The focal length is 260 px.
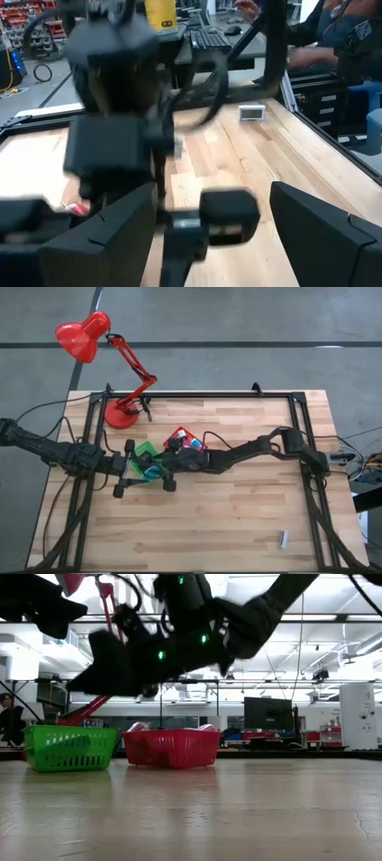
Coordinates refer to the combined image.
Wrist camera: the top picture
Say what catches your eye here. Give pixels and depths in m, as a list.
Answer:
- table (309, 164): 0.455 m

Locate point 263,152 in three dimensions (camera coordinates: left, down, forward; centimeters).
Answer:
(-14.0, 1.6, 50.0)

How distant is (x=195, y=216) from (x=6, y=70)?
4736 millimetres

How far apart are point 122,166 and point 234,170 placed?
346mm

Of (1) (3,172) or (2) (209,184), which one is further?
(1) (3,172)

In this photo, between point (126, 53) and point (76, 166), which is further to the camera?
point (126, 53)

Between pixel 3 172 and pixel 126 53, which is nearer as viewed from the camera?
pixel 126 53

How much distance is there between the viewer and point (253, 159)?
0.485 m

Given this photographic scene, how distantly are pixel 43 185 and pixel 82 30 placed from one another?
1.285ft

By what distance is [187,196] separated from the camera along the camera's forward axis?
1.352 ft

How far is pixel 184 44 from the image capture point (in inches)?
42.34

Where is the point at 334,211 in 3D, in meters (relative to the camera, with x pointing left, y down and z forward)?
(-0.043, 0.020, 0.076)

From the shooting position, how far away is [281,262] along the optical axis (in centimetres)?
29.9

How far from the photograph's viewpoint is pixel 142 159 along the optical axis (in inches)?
5.51

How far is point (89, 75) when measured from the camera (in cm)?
16.8

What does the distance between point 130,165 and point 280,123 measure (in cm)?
51.8

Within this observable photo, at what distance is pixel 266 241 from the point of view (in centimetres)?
32.6

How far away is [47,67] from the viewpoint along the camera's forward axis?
4.786m
